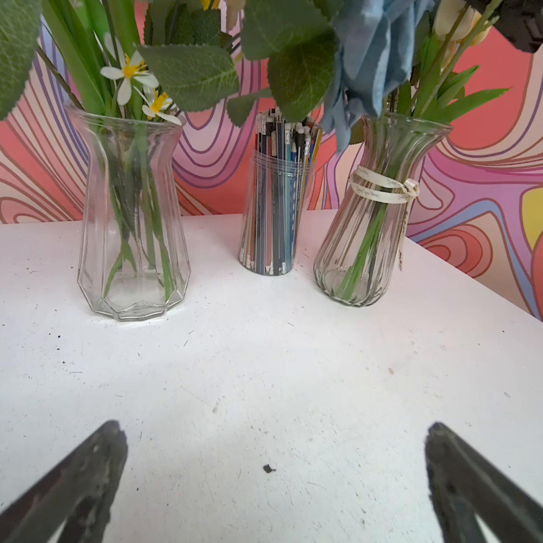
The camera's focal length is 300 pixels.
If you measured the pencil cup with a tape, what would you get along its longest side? 0.146 m
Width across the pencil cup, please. 0.074 m
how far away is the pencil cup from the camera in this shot 0.385 m
